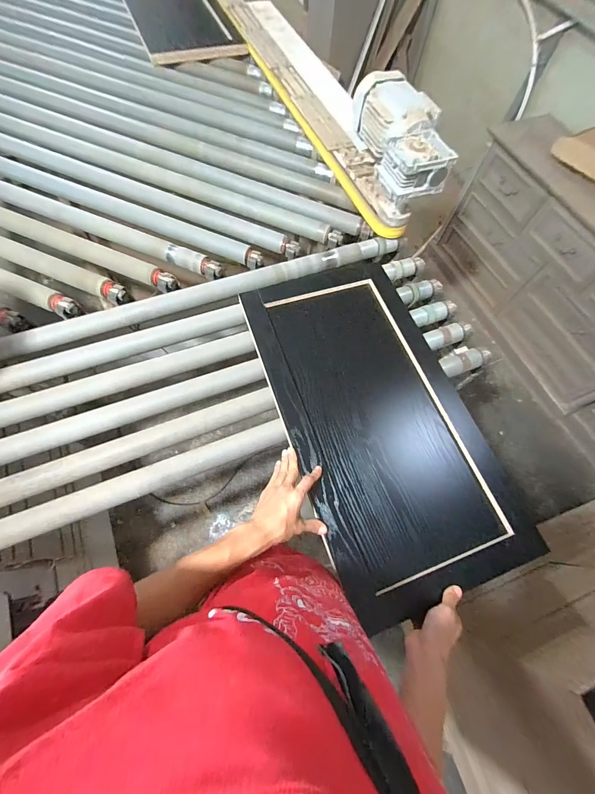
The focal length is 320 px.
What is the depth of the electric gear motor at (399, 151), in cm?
85.0
